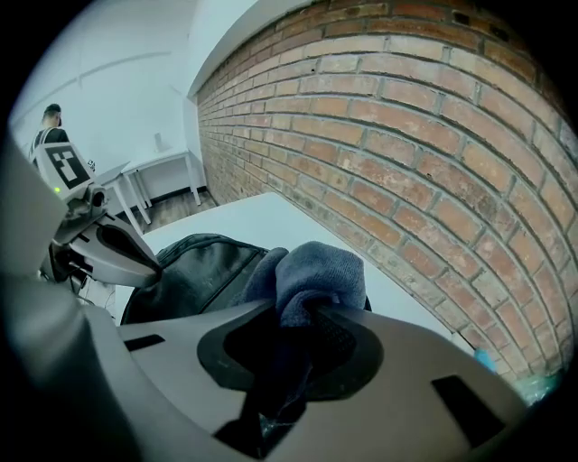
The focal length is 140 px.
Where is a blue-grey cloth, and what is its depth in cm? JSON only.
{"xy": [320, 272], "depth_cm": 9.3}
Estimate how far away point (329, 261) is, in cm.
9.9
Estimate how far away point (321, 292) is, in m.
0.089
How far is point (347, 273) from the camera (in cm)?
9.6
